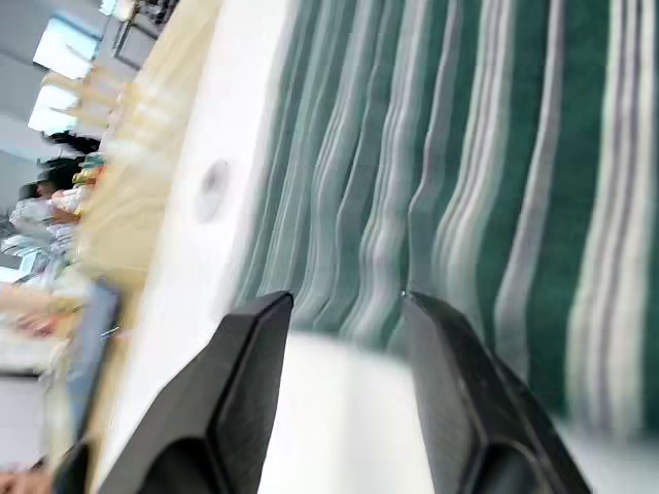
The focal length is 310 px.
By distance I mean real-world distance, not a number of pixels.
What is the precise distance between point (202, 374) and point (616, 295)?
0.342ft

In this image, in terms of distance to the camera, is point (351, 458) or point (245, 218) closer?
point (351, 458)

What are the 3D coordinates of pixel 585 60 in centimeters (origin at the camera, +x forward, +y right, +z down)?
(9.8, 7.9, -6.7)

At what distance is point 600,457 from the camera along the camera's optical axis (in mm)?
79

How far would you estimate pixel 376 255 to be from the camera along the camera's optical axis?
0.435 ft

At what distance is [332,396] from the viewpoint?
0.446 ft

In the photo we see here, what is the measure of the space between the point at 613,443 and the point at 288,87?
260 mm

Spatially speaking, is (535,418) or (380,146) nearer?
(535,418)

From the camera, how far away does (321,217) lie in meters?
0.169

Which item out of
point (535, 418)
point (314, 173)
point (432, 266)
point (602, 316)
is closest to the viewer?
point (535, 418)

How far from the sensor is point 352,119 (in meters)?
0.168

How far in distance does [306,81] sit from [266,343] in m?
0.205

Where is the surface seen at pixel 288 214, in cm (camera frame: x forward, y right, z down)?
(19.7, -3.0, -3.4)

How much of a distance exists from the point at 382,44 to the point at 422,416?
177mm

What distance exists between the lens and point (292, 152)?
0.684ft

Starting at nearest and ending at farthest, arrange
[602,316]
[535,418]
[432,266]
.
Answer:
[535,418]
[602,316]
[432,266]

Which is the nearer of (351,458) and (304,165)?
(351,458)

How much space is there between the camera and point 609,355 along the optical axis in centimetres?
8.1

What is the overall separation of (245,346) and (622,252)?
0.331 feet

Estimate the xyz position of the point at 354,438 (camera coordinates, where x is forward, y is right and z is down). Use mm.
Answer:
(123, 7, 67)

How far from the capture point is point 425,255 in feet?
0.392

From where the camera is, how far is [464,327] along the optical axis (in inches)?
2.80

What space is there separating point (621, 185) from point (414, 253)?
0.208 ft
